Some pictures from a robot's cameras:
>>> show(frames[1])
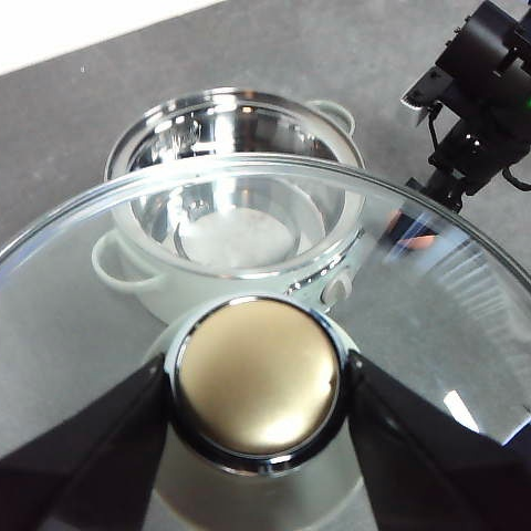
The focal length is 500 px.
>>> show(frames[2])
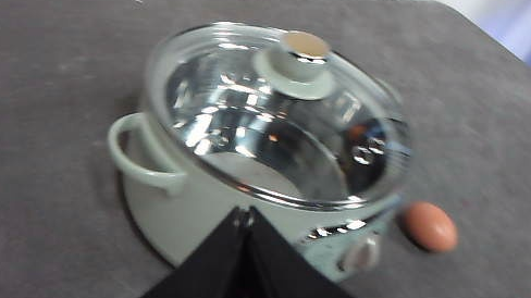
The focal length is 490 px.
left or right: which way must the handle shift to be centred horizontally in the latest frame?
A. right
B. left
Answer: A
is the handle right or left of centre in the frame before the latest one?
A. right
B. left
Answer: B
